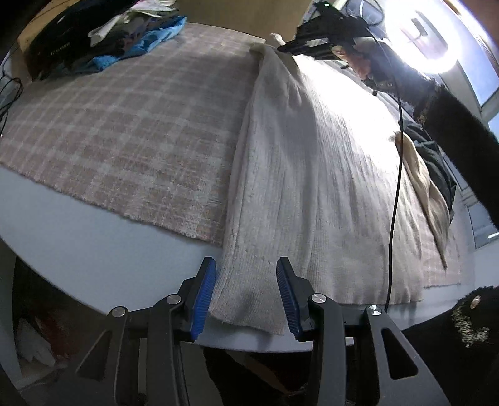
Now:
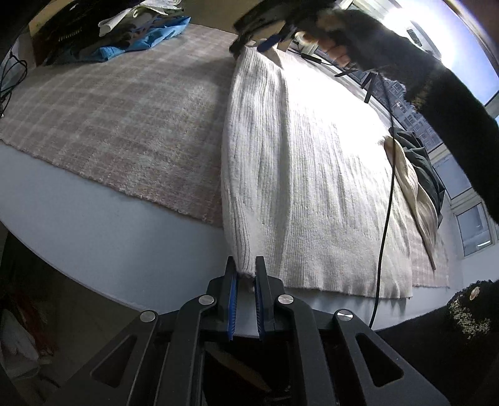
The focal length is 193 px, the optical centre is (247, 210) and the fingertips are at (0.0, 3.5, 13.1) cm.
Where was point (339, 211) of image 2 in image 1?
[351, 221]
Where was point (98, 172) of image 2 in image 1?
[101, 197]
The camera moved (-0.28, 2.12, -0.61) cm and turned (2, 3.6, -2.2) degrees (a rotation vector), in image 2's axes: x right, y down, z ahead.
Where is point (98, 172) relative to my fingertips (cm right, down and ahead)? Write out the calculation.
In image 1: (101, 197)
Lens distortion: too large to triangulate
Depth by eye ≈ 13.3 cm
Right of the camera ≈ -13.5 cm
Down from the camera ≈ -3.4 cm
Offset = (right, down, depth) - fingertips = (-13.5, -3.4, 13.3) - (0.0, 3.5, 13.1) = (-13.5, -6.9, 0.2) cm
Would the fingertips close on that exact spot? no
